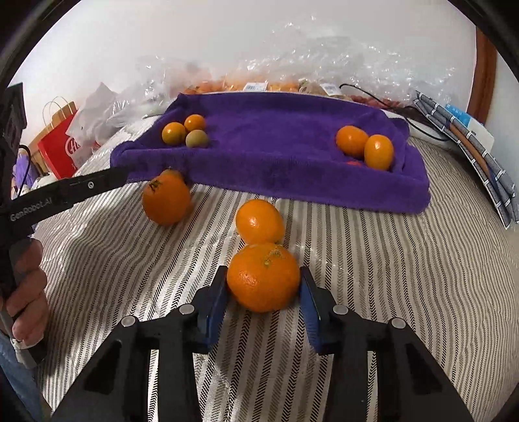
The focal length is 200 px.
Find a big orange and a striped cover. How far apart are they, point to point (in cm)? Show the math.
Big orange: pixel (263, 276), depth ≈ 9.6 cm
Striped cover: pixel (109, 264), depth ≈ 12.9 cm
Offset in the image plane ≈ 13.2 cm
Depth offset = 12.9 - 9.6 = 3.3 cm
Straight-line distance = sqrt(offset in the image plane^2 + depth offset^2) = sqrt(13.2^2 + 3.3^2) = 13.6 cm
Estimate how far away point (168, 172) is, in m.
0.171
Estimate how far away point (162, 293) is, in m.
0.117
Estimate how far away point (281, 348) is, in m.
0.096
